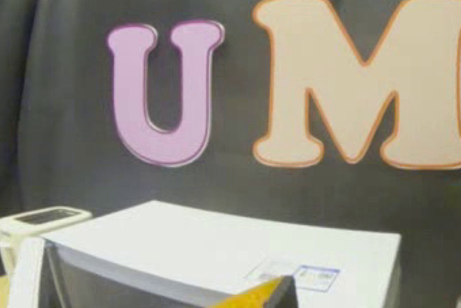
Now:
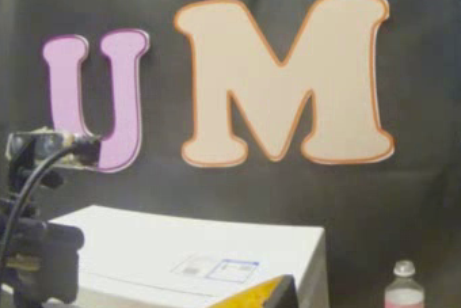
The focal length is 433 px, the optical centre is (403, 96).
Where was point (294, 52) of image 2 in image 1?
[379, 51]
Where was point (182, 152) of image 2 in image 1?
[254, 150]
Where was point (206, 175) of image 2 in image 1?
[280, 175]
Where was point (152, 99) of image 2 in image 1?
[224, 94]
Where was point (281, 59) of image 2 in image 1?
[365, 58]
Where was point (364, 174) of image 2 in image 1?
[445, 180]
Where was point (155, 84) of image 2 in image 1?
[228, 78]
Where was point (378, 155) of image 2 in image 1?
[460, 161]
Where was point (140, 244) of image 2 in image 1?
[203, 244]
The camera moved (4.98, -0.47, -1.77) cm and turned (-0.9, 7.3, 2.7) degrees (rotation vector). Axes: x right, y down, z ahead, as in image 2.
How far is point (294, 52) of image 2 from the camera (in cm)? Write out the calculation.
Same point in image 1: (379, 51)
Lens distortion: too large to triangulate
Depth by eye ≈ 68.2 cm
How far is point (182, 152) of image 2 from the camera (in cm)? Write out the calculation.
Same point in image 1: (254, 150)
Lens distortion: too large to triangulate
Depth by eye ≈ 67.4 cm
